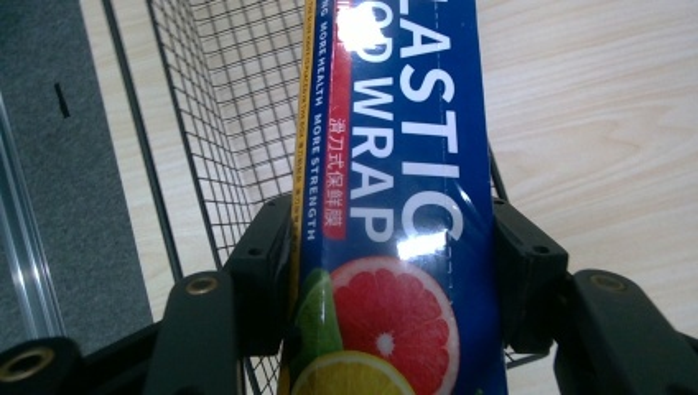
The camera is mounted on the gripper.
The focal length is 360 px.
which is nearer, the basket at (229, 106) or the box at (395, 190)
Answer: It looks like the box is nearer.
Can you tell if point (437, 130) is closer to the camera than point (288, 185)?
Answer: Yes
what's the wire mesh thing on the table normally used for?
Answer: It's a basket, normally used for holding or carrying items.
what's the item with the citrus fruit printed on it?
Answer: It's a box of plastic food wrap.
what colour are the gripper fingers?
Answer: The gripper fingers are black.
